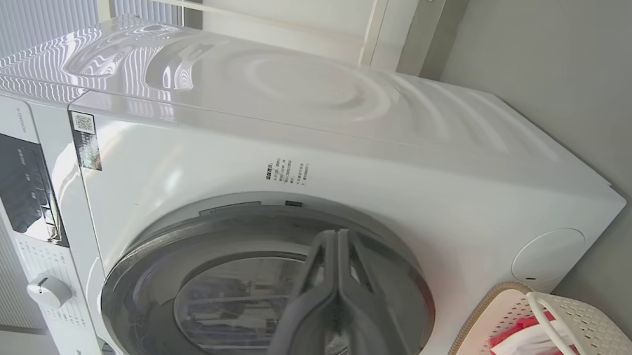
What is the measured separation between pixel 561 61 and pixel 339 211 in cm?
56.9

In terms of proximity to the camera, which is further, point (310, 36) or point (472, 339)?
point (310, 36)

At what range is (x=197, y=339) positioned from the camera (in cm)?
56.8

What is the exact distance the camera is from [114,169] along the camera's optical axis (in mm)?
406

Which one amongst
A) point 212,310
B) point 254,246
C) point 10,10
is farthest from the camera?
point 10,10

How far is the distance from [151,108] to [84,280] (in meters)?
0.30

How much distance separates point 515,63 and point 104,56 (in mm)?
816

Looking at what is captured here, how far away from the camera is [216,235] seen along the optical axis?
40.3 cm

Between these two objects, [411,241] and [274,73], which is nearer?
[411,241]

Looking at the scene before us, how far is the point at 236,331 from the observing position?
58.6 centimetres

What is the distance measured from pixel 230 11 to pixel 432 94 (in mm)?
853

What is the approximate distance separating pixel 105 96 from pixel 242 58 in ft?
0.88

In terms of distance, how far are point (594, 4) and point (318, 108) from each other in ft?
1.76

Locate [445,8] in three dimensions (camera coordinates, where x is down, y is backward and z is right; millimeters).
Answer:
(-514, -1082, 392)

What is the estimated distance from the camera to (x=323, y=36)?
1.31m

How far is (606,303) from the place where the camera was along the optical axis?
0.46 m

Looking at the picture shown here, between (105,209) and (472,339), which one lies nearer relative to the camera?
(105,209)

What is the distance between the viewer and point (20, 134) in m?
0.39

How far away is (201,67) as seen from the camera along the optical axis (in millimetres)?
543

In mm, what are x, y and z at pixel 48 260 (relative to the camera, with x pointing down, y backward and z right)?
(121, -492, -388)

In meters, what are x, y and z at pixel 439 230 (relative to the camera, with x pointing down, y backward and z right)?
(0.071, -0.458, 0.167)

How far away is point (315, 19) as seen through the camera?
1.29 m

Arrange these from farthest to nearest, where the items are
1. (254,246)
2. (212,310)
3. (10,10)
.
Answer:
1. (10,10)
2. (212,310)
3. (254,246)
